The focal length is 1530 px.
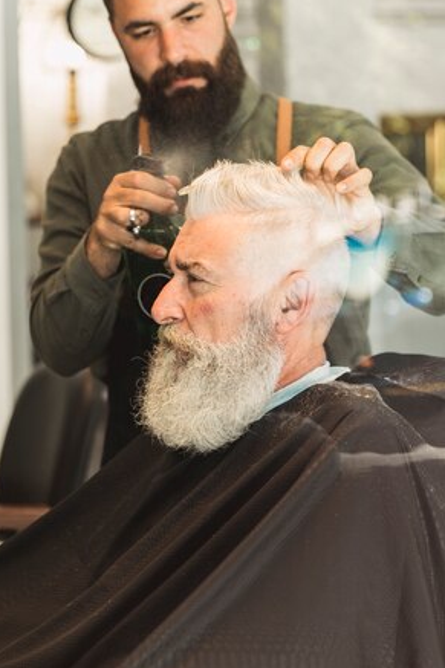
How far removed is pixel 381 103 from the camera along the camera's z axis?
3.05 m

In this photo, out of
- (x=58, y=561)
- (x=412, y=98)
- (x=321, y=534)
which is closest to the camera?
(x=321, y=534)

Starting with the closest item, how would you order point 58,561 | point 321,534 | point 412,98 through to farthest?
1. point 321,534
2. point 58,561
3. point 412,98

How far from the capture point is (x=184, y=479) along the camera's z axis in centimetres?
223

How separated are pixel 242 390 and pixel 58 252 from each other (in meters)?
0.57

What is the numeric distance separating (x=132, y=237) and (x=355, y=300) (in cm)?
35

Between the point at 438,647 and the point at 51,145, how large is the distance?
4.38 feet

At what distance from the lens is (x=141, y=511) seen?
229 cm

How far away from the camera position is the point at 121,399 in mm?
2543

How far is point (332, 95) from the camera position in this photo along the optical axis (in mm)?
2814

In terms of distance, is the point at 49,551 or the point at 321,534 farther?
the point at 49,551

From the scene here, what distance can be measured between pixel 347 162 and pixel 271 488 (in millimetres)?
513

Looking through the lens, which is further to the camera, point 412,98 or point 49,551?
point 412,98

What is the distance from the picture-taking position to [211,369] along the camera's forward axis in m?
2.10

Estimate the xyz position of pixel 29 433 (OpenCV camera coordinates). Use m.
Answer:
(-0.42, 0.22, 3.36)

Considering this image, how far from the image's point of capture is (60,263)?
2510 mm

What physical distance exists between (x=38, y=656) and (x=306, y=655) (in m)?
0.37

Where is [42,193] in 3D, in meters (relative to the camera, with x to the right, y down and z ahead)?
(-0.35, -0.28, 2.99)

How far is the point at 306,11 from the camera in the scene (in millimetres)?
3129

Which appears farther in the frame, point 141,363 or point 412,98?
point 412,98

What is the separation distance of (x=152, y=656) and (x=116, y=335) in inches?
27.3

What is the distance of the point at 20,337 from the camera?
3.98 m

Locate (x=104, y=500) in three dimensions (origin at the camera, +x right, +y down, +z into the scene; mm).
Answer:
(-182, 258, 2380)
